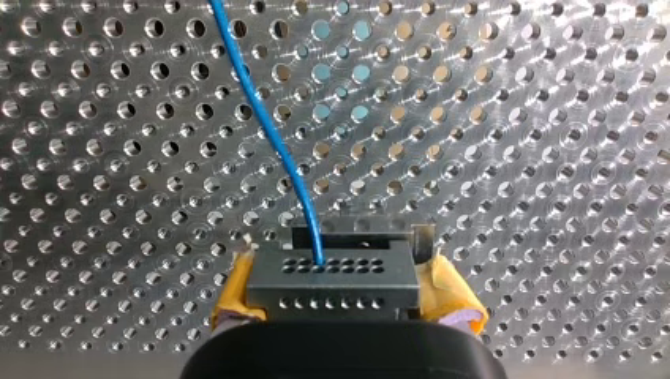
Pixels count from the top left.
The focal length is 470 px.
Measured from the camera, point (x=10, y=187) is 26 centimeters away.
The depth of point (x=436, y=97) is 24 centimeters.
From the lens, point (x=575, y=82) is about 24 centimeters away.
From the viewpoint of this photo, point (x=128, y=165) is 26 centimeters away.
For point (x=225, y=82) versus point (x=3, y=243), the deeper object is point (x=3, y=243).
